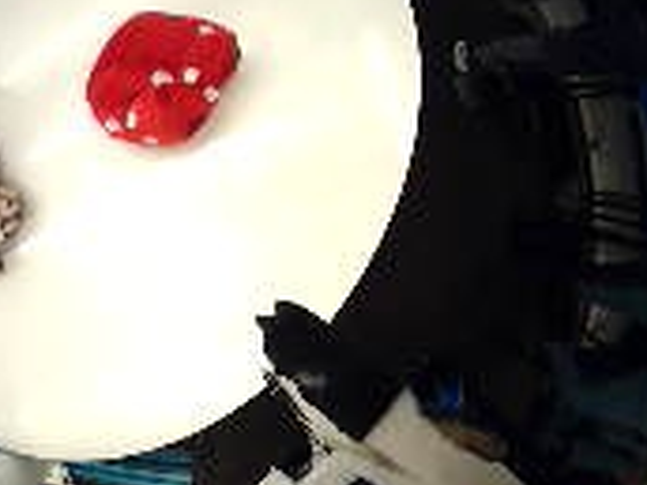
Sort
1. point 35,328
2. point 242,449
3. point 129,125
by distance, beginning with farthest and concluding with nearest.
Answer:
1. point 242,449
2. point 35,328
3. point 129,125

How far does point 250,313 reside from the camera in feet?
0.791

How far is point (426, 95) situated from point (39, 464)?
1.542 metres

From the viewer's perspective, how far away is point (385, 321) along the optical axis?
3.669 feet

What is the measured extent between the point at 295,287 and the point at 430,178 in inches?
40.32

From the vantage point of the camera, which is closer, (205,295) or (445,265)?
(205,295)

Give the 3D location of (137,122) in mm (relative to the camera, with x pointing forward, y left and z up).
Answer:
(151, 114, 84)

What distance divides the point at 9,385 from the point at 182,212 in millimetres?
320

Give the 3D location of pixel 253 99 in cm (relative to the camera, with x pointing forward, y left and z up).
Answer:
(22.0, 5.0, 12.0)

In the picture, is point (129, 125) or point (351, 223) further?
point (351, 223)

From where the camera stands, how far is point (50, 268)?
180mm

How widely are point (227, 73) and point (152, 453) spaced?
48.1 cm

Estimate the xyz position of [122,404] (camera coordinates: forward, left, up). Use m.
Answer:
(0.214, 0.200, -0.174)

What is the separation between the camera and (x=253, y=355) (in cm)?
24.7

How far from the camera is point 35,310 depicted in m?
0.177

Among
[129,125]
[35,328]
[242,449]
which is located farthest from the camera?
[242,449]

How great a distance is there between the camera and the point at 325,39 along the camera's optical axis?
22.9cm

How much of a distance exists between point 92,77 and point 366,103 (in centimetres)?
22.2

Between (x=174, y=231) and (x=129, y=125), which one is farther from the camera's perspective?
(x=174, y=231)

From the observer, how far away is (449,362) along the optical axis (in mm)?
1244

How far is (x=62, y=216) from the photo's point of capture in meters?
0.180

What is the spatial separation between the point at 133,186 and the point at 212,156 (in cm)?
7.3

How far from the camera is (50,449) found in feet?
0.612
